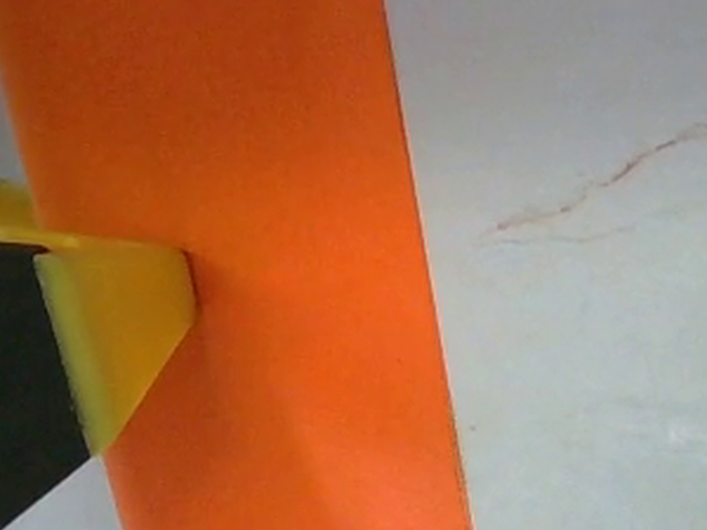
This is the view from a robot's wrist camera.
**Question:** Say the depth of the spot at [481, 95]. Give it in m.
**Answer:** Estimated at 0.137 m.

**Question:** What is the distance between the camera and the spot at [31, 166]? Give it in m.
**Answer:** Approximately 0.218 m.

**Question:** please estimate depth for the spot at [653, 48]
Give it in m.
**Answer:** Somewhere near 0.116 m.

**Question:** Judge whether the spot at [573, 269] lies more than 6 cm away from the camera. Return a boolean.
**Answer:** true

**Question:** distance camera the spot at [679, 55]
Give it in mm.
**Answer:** 114 mm or so.

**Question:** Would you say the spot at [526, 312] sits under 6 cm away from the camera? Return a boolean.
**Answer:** false

